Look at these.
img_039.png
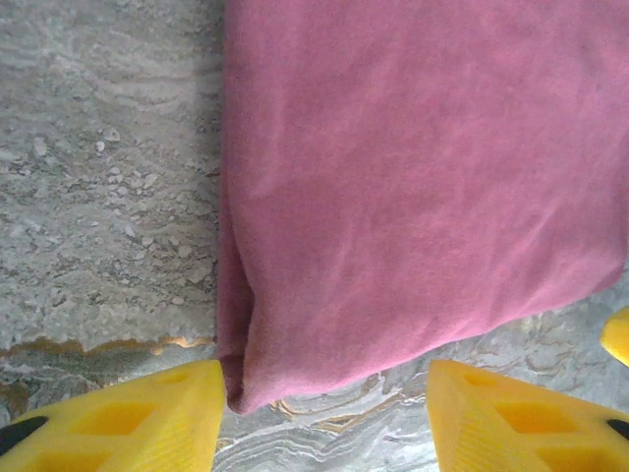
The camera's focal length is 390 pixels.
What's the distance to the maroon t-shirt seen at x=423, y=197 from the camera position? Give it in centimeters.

12.6 centimeters.

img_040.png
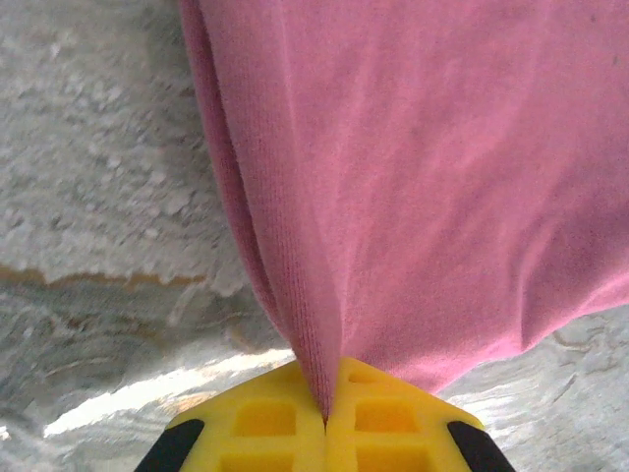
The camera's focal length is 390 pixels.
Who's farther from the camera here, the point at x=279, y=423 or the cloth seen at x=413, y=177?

The cloth seen at x=413, y=177.

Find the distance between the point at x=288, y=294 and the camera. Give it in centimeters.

7.6 centimeters.

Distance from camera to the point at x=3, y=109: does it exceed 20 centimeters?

Nope.

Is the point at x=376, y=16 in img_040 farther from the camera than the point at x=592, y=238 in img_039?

Nope.

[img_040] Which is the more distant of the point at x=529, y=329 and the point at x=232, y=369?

The point at x=529, y=329.

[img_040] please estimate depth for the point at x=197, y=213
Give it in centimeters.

9.7 centimeters.

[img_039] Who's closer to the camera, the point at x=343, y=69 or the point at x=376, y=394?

The point at x=343, y=69.

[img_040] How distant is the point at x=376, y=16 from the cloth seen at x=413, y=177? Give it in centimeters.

4.6 centimeters.

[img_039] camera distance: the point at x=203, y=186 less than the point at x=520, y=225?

Yep.

